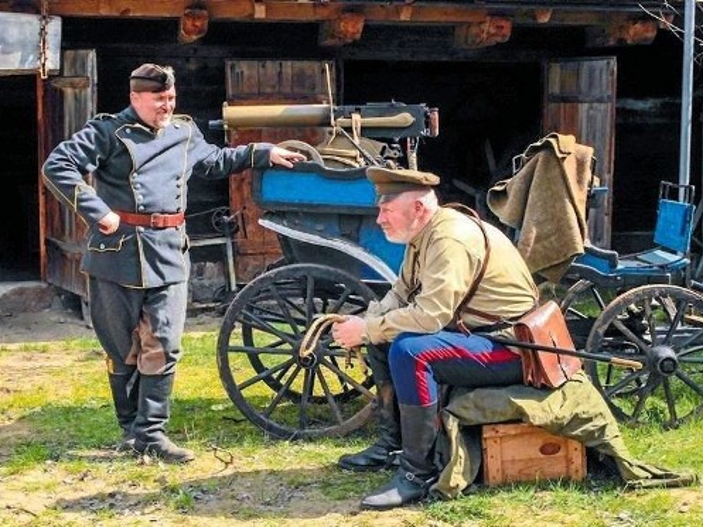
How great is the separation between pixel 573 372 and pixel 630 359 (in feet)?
2.69

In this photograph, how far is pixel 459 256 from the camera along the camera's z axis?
185 inches

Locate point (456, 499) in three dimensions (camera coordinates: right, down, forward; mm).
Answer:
(431, 973, 4842)

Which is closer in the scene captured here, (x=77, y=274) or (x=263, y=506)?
(x=263, y=506)

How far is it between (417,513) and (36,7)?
5.84 m

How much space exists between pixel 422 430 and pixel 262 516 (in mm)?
742

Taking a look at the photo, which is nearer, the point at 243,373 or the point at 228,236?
the point at 243,373

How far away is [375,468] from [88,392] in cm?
240

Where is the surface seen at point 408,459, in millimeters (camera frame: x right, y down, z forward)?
(235, 815, 4878)

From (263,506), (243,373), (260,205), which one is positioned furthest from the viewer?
(243,373)

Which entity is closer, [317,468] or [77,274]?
[317,468]

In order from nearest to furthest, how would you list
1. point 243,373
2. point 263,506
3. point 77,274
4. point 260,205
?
point 263,506, point 260,205, point 243,373, point 77,274

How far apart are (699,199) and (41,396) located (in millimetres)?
7996

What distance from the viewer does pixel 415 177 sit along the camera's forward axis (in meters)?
4.72

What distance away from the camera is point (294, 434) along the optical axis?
5732 mm

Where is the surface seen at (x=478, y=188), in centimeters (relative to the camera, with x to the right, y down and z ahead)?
(146, -86, 1344)

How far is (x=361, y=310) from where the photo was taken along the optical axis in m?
5.87

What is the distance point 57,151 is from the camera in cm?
537

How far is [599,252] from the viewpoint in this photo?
5932mm

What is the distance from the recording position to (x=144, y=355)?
5.47 m

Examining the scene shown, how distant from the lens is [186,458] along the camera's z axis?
18.0ft

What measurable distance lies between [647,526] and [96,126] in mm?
2985

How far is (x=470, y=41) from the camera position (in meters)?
10.3
